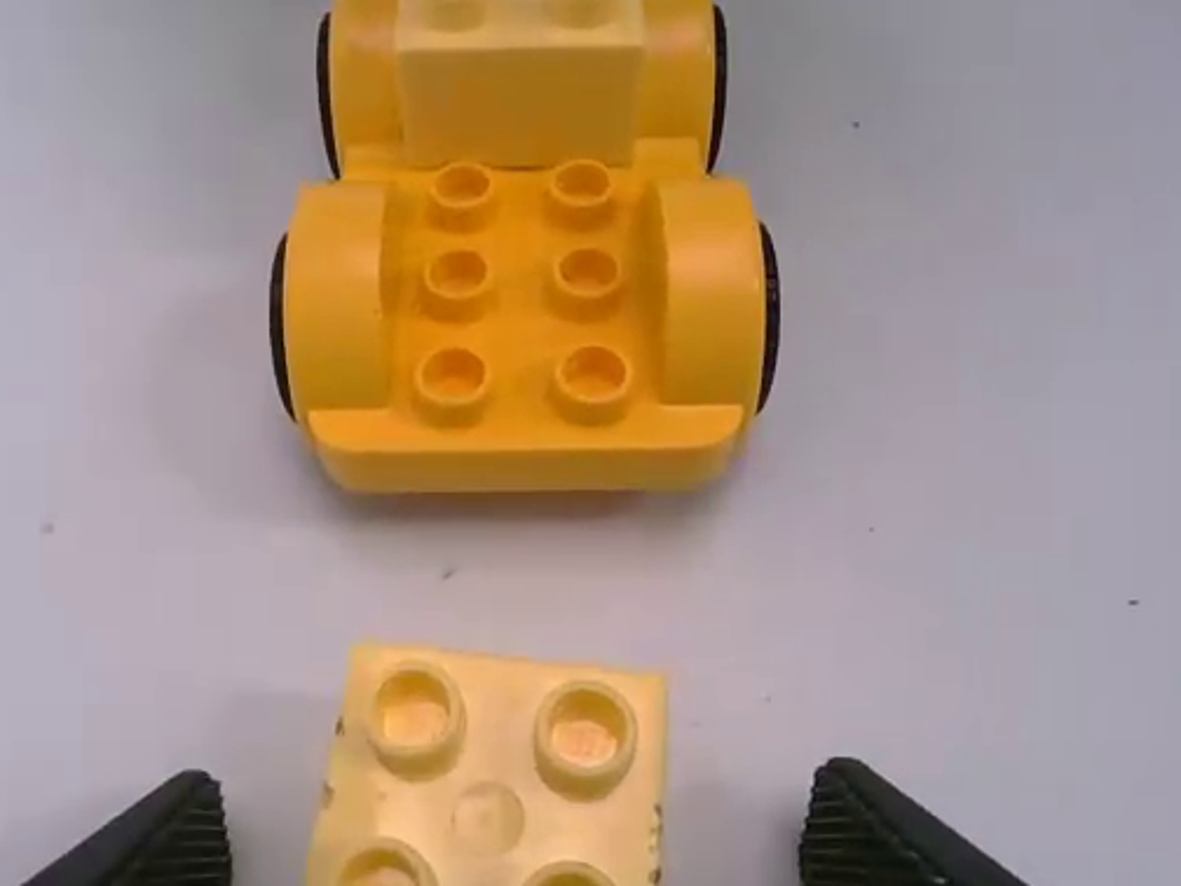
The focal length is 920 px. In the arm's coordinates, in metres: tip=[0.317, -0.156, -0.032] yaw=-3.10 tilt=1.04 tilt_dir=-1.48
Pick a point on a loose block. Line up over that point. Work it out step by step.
Loose block: pixel (490, 816)
Going straight down, the gripper lands at: (519, 819)
Offset right in the picture ≈ -0.001 m
Offset up in the picture ≈ -0.003 m
Picture right, in the arm's axes = (cos(yaw), sin(yaw)) = (cos(-3.10), sin(-3.10)) = (-0.999, -0.042)
Picture up, in the arm's axes = (-sin(yaw), cos(yaw)) = (0.042, -0.999)
Move = offset right * picture right + offset up * picture up = -0.001 * (-0.999, -0.042) + (-0.003) * (0.042, -0.999) = (0.001, 0.003) m
Target = tip + move = (0.317, -0.156) + (0.001, 0.003) = (0.318, -0.153) m
Length of the move = sqrt(0.001^2 + 0.003^2) = 0.003 m
Lined up already (within 0.02 m)? 0.003 < 0.02, so yes
